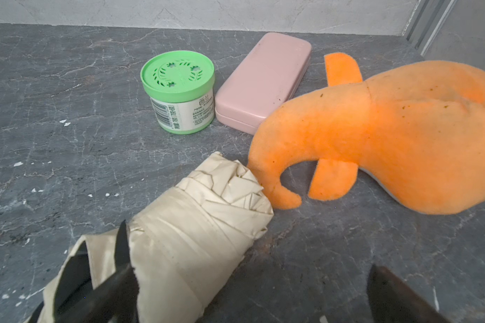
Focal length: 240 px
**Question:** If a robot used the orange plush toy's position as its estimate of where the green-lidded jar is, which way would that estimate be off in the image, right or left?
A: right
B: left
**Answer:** A

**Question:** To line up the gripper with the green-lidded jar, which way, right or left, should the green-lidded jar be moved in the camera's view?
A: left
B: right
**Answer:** B

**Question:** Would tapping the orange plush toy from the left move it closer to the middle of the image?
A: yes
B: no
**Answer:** B

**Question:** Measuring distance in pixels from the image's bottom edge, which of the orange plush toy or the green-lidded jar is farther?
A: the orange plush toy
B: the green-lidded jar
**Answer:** B

